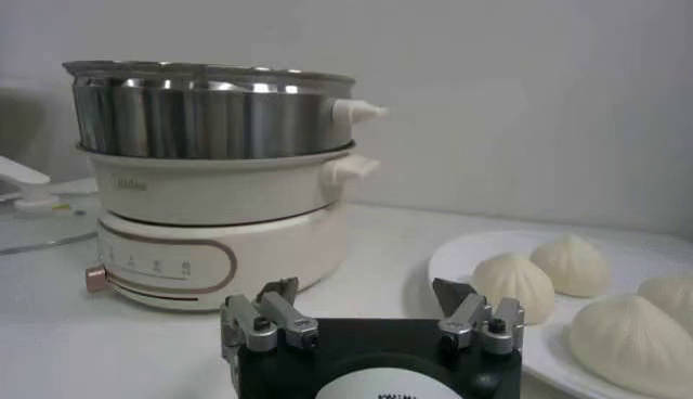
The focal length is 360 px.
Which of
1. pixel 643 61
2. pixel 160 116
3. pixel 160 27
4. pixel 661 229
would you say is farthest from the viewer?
pixel 160 27

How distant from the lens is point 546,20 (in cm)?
54.7

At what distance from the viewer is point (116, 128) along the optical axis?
0.295m

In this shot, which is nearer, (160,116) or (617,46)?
(160,116)

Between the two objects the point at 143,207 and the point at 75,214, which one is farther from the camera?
the point at 75,214

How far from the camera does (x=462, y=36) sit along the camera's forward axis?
58.0 cm

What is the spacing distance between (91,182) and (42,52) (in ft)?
0.999

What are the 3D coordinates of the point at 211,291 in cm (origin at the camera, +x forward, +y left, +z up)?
(32.4, 12.6, -7.9)

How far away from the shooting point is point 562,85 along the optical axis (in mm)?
567

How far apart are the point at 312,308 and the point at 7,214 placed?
605 millimetres

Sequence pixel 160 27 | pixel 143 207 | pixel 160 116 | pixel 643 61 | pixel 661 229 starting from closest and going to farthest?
pixel 160 116 < pixel 143 207 < pixel 643 61 < pixel 661 229 < pixel 160 27

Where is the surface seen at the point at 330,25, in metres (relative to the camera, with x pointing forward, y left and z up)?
(0.625, 0.035, 0.311)

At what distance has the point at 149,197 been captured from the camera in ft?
1.014

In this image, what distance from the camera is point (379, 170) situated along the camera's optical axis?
2.230ft

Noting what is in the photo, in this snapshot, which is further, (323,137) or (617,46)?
(617,46)

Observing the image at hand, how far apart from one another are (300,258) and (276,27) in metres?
0.481

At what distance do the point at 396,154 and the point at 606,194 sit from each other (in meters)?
0.363

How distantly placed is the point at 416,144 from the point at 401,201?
0.110m

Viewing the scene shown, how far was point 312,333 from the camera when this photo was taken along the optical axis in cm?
14.7

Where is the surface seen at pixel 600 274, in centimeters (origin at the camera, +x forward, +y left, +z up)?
(37.1, -26.0, -7.4)

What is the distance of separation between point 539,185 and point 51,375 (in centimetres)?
67.9

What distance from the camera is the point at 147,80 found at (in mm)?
275

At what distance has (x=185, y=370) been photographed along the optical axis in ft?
0.904
